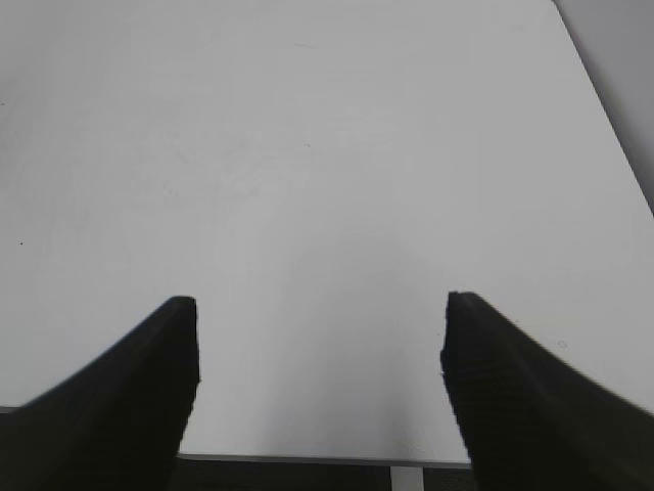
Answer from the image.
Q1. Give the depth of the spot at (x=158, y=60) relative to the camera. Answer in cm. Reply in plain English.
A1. Close to 54.1 cm.

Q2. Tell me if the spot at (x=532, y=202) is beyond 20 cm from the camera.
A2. Yes.

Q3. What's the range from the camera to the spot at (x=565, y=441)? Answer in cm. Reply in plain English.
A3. Its depth is about 6.8 cm.

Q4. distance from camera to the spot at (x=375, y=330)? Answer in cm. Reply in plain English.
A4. The camera is 36.7 cm from the spot at (x=375, y=330).

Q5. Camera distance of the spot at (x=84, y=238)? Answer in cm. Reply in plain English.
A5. Somewhere near 40.2 cm.

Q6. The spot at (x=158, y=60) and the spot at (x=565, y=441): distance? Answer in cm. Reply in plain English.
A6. It's about 55.8 cm.

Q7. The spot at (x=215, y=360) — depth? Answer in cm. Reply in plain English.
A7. Approximately 34.8 cm.

